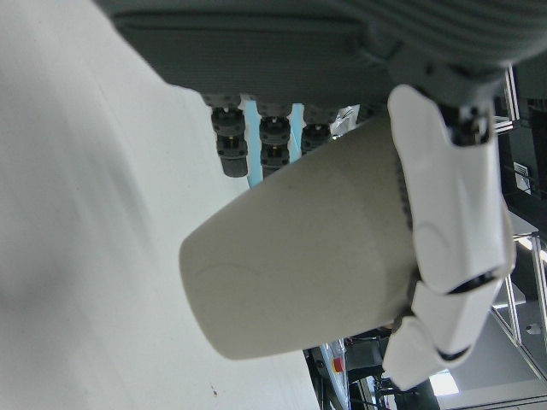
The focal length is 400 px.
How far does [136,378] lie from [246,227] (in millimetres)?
169

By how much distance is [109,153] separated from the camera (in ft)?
0.873

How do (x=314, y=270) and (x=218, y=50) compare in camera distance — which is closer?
(x=218, y=50)

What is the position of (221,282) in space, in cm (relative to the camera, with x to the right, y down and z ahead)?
(-1.6, 2.4, 12.1)

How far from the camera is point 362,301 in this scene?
0.111 meters

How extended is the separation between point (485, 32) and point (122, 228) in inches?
9.43

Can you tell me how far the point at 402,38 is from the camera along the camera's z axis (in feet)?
0.216

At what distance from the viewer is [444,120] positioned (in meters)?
0.073

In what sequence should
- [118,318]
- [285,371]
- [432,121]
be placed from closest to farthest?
[432,121], [118,318], [285,371]

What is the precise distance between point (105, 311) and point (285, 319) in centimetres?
14.6

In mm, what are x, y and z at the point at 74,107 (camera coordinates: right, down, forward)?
(-123, -59, 243)

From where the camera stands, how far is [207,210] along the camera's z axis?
1.345 feet

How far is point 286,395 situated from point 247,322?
0.441 m

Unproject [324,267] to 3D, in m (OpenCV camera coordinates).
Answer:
(0.013, 0.018, 0.108)

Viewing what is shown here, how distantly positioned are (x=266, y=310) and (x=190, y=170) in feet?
0.955

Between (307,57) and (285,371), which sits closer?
(307,57)

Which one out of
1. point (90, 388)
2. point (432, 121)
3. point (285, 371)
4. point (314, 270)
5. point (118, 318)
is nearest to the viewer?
point (432, 121)

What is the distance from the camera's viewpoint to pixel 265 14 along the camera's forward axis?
0.072m

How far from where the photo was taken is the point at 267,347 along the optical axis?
0.133m

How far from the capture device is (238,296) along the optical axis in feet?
0.393

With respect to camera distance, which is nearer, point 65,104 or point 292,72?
point 292,72

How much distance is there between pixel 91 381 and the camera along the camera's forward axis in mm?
201

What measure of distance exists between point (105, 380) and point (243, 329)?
5.00 inches
